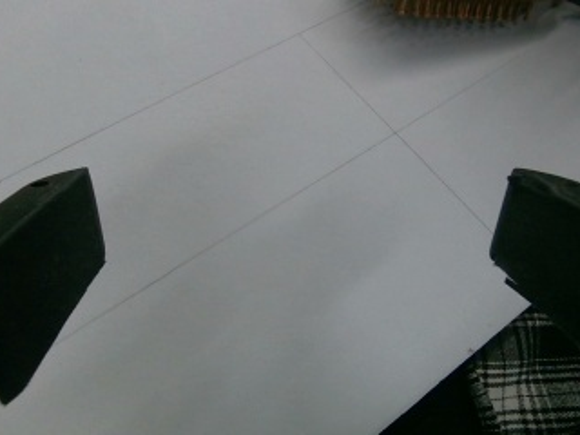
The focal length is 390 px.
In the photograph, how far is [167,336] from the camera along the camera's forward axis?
168mm

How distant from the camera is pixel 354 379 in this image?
16.6cm

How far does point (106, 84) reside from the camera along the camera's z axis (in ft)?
0.737

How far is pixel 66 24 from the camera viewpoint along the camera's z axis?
24.3 cm

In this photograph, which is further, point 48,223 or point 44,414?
point 44,414

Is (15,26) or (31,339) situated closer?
(31,339)

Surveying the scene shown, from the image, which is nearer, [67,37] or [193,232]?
[193,232]

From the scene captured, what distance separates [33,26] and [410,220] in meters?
0.259

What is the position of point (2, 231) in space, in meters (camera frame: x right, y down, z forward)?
(-0.046, 0.002, 0.060)

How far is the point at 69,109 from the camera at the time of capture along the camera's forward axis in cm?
21.5

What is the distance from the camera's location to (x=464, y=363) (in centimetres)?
17.6

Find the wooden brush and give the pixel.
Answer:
[461,8]

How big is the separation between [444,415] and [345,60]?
211mm

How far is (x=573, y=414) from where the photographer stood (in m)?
0.217

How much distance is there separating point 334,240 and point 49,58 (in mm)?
203

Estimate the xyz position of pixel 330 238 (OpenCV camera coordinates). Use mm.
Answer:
(20, 10, 193)

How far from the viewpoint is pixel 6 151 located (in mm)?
201

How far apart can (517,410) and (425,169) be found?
0.142 meters
